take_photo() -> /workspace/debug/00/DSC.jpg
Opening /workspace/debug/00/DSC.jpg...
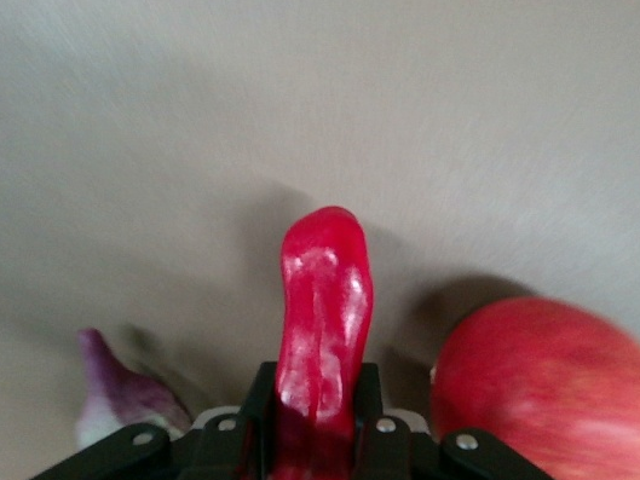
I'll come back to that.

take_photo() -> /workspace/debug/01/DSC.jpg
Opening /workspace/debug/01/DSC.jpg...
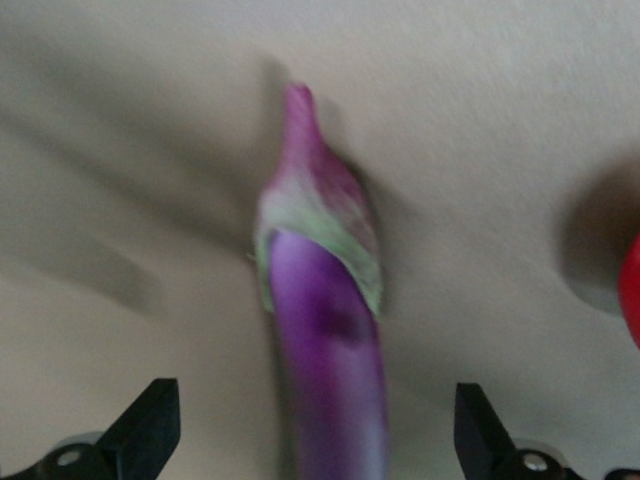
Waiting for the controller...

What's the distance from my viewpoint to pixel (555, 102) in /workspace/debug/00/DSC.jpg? The camera is 0.171 m from pixel (555, 102) in /workspace/debug/00/DSC.jpg.
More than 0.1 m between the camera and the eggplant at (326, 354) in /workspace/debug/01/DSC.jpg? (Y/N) Y
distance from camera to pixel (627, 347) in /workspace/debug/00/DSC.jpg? That's 0.139 m.
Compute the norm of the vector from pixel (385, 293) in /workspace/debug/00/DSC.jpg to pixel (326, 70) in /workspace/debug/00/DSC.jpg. Roughly 0.086 m.
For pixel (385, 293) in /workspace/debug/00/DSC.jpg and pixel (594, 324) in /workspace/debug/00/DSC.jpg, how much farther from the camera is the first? Pixel (385, 293) in /workspace/debug/00/DSC.jpg is 0.037 m farther back.
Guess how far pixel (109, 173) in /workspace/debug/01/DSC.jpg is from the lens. 0.158 m from the camera.
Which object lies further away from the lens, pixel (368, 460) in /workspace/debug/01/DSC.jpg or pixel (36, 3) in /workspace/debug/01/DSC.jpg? My answer is pixel (368, 460) in /workspace/debug/01/DSC.jpg.
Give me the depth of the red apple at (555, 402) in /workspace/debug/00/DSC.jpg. That's 0.130 m.
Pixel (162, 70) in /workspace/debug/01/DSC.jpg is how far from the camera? Roughly 0.141 m.
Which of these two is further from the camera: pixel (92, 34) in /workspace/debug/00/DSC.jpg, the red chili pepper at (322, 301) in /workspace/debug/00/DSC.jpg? Probably pixel (92, 34) in /workspace/debug/00/DSC.jpg.
